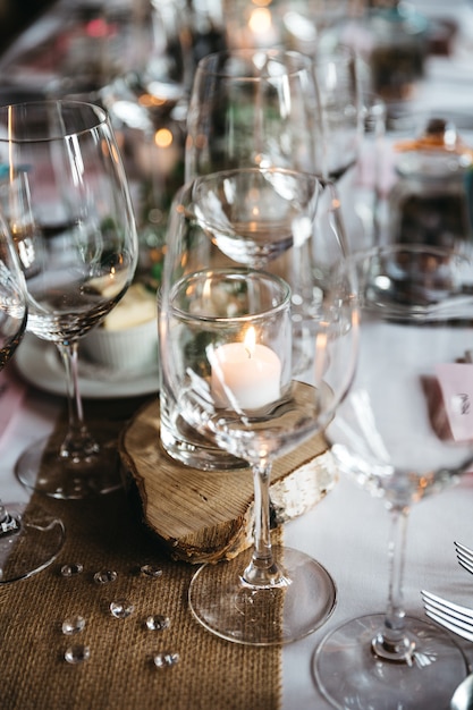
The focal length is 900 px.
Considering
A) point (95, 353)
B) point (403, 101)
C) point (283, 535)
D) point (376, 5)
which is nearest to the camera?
point (283, 535)

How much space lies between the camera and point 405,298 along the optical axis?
40.7 inches

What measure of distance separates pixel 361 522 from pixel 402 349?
0.17m

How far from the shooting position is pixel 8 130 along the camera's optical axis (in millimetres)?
771

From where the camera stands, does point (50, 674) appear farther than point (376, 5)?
No

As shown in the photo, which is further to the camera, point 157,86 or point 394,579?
point 157,86

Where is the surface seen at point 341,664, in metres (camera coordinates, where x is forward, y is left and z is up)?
(0.62, -0.07, -0.21)

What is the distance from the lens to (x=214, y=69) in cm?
100

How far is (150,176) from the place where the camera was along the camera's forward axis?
1425 mm

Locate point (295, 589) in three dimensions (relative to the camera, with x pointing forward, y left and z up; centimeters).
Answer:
(69, -5, -18)

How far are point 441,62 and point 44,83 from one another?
0.87 meters

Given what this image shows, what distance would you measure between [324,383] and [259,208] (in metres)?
0.33

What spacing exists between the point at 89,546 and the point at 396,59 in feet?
4.53

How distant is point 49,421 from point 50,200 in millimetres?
262

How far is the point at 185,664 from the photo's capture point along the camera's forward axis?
0.62 m

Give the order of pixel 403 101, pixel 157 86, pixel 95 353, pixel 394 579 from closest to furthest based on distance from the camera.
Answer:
pixel 394 579 < pixel 95 353 < pixel 157 86 < pixel 403 101

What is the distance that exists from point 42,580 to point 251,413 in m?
0.22

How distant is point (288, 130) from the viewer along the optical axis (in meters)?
1.04

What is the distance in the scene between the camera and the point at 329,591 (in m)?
0.69

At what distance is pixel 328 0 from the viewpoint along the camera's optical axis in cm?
223

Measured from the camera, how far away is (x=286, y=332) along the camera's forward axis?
697mm

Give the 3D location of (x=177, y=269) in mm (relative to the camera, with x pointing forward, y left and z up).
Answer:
(707, 46, 67)
